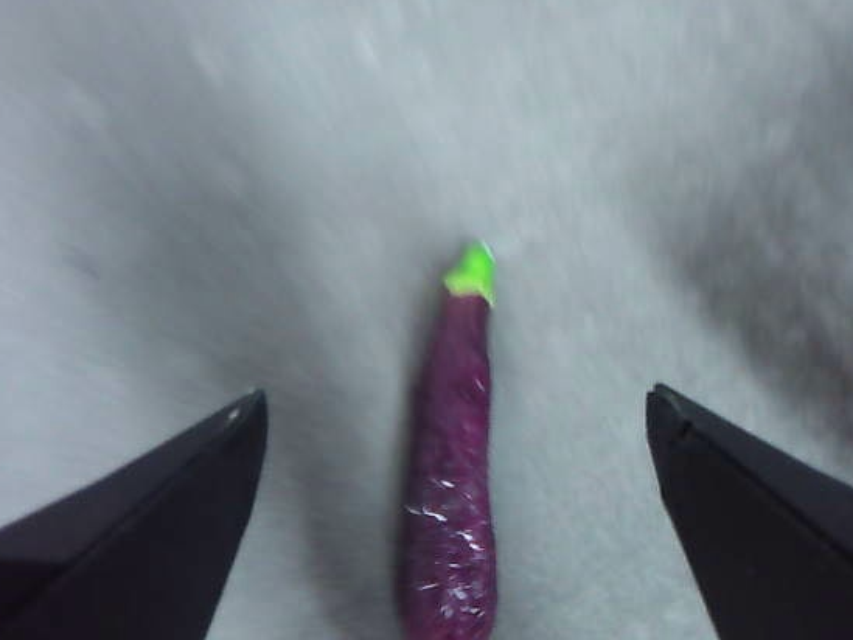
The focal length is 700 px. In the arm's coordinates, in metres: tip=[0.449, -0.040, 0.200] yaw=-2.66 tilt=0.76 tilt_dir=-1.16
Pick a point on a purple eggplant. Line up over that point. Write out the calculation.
Purple eggplant: at (445, 586)
Going straight down, the gripper lands at: (433, 490)
Offset right in the picture ~ 0.005 m
Offset up in the picture ~ -0.034 m
Picture right, in the arm's axes = (cos(yaw), sin(yaw)) = (cos(-2.66), sin(-2.66)) = (-0.886, -0.463)
Picture up, in the arm's axes = (-sin(yaw), cos(yaw)) = (0.463, -0.886)
Move = offset right * picture right + offset up * picture up = 0.005 * (-0.886, -0.463) + (-0.034) * (0.463, -0.886) = (-0.020, 0.028) m
Goal = tip + move = (0.449, -0.040) + (-0.020, 0.028) = (0.429, -0.012) m
Distance to move = sqrt((-0.020)**2 + 0.028**2) = 0.034 m
Lined up already (within 0.02 m)? 0.034 >= 0.02, so no
